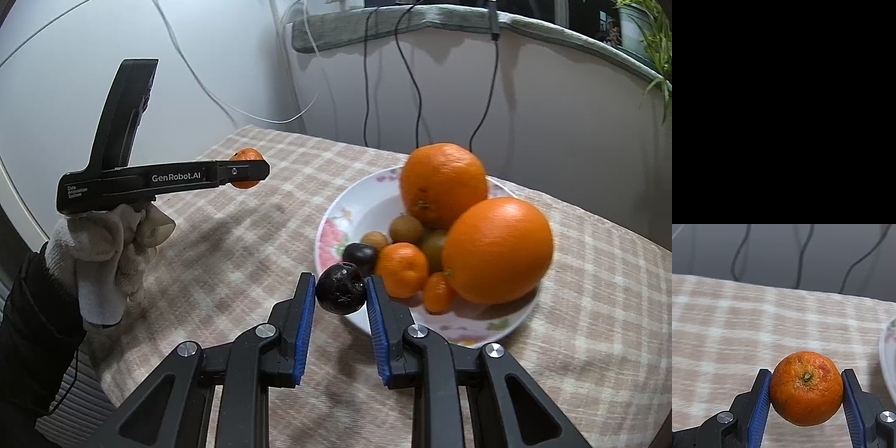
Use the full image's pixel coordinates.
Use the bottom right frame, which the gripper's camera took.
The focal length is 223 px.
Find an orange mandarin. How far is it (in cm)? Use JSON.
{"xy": [806, 393], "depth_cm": 9.7}
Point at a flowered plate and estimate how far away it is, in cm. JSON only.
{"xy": [887, 363], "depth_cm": 19.0}
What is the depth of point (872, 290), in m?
0.52
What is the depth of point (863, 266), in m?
0.47
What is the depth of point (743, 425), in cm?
7.4
